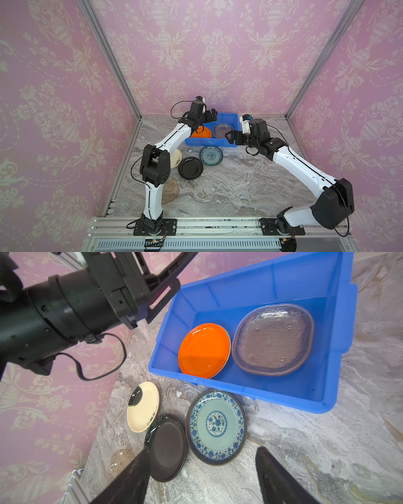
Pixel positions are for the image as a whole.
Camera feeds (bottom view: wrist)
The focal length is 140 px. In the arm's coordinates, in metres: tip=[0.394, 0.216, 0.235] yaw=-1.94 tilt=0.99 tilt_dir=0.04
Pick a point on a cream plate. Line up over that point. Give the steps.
Cream plate: pixel (143, 407)
Spot straight below the gripper: (261, 447)
Gap right in the picture ≈ -0.359 m
Gap up in the picture ≈ 0.107 m
Picture right, in the arm's axes = (cos(yaw), sin(yaw)) = (cos(-1.94), sin(-1.94)) = (-0.361, -0.933)
Picture up, in the arm's axes = (-sin(yaw), cos(yaw)) = (0.933, -0.361)
Move = gap right · picture right + gap up · picture up = -0.359 · (-0.361, -0.933) + 0.107 · (0.933, -0.361) = (0.229, 0.296) m
Goal = tip + move = (0.394, 0.216) + (0.229, 0.296) = (0.623, 0.512) m
Distance to move = √(0.229² + 0.296²) = 0.374 m
Already lined up (within 0.02 m)? 0.374 ≥ 0.02, so no
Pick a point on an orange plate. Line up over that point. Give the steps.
Orange plate: pixel (204, 350)
Spot straight below the gripper: (261, 447)
Gap right in the picture ≈ -0.111 m
Gap up in the picture ≈ 0.223 m
Picture right, in the arm's axes = (cos(yaw), sin(yaw)) = (cos(-1.94), sin(-1.94)) = (-0.361, -0.933)
Picture up, in the arm's axes = (-sin(yaw), cos(yaw)) = (0.933, -0.361)
Move = gap right · picture right + gap up · picture up = -0.111 · (-0.361, -0.933) + 0.223 · (0.933, -0.361) = (0.248, 0.023) m
Goal = tip + move = (0.394, 0.216) + (0.248, 0.023) = (0.642, 0.239) m
Distance to move = √(0.248² + 0.023²) = 0.249 m
Already lined up (within 0.02 m)? 0.249 ≥ 0.02, so no
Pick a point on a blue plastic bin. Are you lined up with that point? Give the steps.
Blue plastic bin: pixel (240, 291)
Spot straight below the gripper: (261, 447)
Gap right in the picture ≈ 0.011 m, ignoring height (the point only appears left of the landing spot because of the viewpoint)
Gap up in the picture ≈ 0.317 m
Picture right, in the arm's axes = (cos(yaw), sin(yaw)) = (cos(-1.94), sin(-1.94)) = (-0.361, -0.933)
Picture up, in the arm's axes = (-sin(yaw), cos(yaw)) = (0.933, -0.361)
Move = gap right · picture right + gap up · picture up = 0.011 · (-0.361, -0.933) + 0.317 · (0.933, -0.361) = (0.292, -0.125) m
Goal = tip + move = (0.394, 0.216) + (0.292, -0.125) = (0.686, 0.091) m
Distance to move = √(0.292² + (-0.125)²) = 0.318 m
Lined up (within 0.02 m)? 0.318 ≥ 0.02, so no
